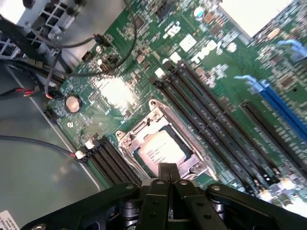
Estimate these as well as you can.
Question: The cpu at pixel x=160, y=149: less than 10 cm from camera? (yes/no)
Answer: No

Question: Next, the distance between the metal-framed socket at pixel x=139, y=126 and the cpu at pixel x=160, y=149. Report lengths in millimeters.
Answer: Approx. 33 mm

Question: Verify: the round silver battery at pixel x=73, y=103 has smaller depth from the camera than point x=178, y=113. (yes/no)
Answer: No

